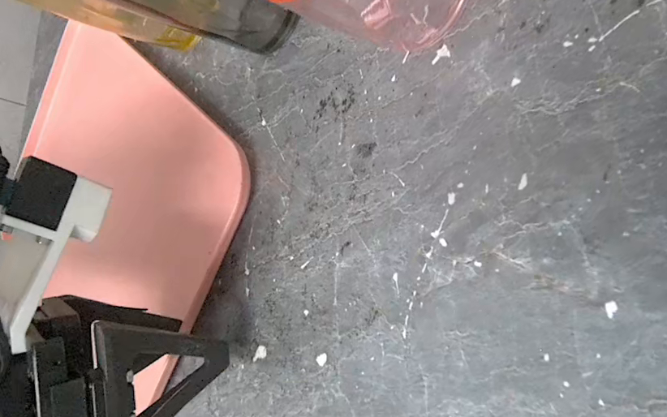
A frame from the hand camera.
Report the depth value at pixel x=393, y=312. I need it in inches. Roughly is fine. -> 11
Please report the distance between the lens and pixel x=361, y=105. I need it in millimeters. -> 315
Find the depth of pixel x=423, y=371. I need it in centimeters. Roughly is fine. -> 26
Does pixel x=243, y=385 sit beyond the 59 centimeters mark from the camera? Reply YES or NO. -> NO
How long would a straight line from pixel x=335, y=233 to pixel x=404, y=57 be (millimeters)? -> 100
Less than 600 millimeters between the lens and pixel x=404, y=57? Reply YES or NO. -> YES
